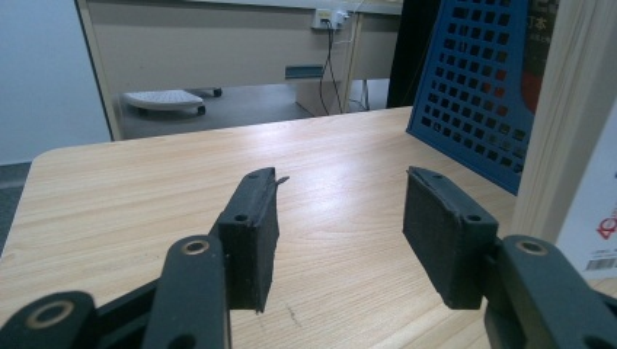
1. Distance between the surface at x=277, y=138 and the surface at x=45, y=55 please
44.3 in.
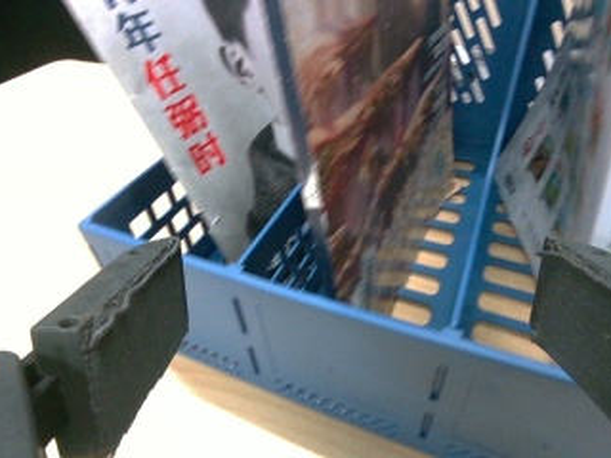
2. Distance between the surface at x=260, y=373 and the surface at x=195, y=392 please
1.7 in.
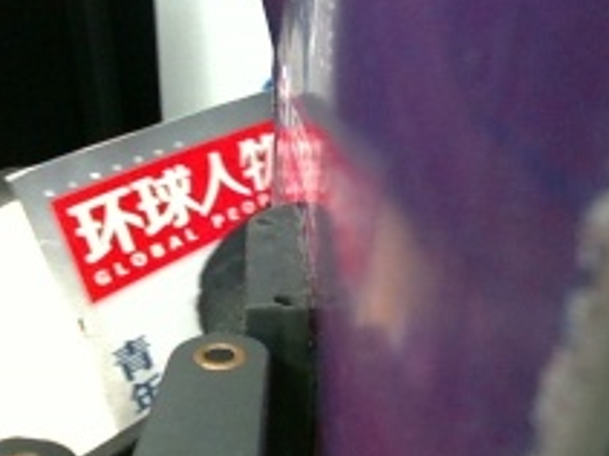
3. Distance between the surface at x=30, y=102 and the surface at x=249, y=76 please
24.8 in.
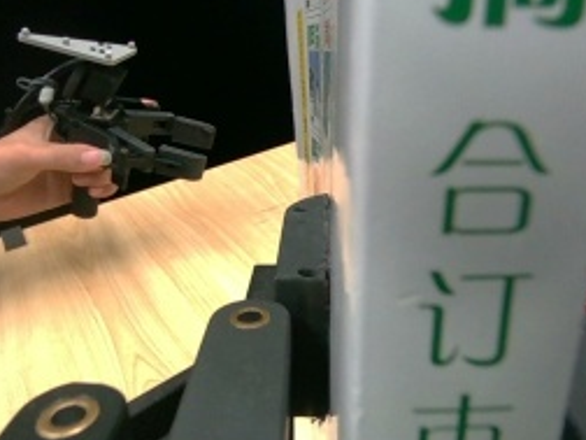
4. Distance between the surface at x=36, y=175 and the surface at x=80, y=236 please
5.5 in.
